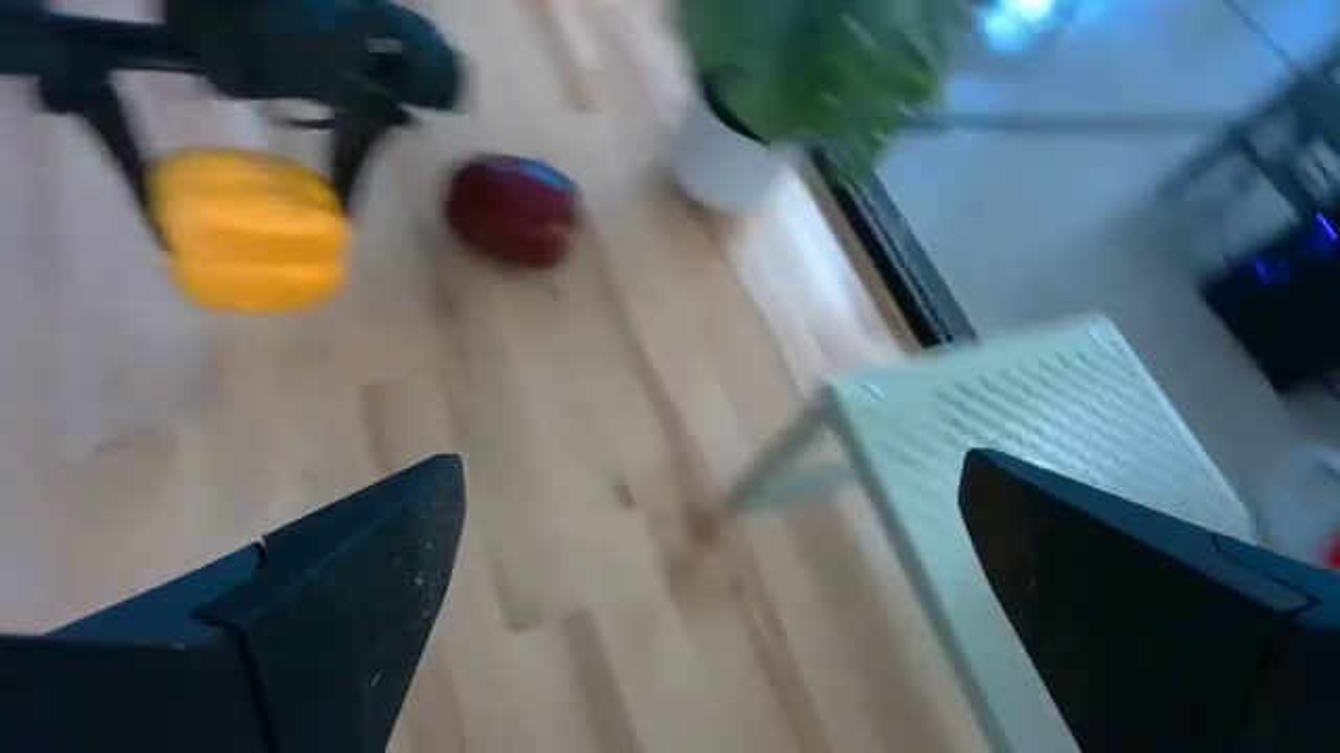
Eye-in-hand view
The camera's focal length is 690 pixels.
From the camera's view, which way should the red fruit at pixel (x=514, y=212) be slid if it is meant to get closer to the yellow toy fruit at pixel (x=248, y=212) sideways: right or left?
left
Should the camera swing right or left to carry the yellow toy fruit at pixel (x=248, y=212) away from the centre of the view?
right
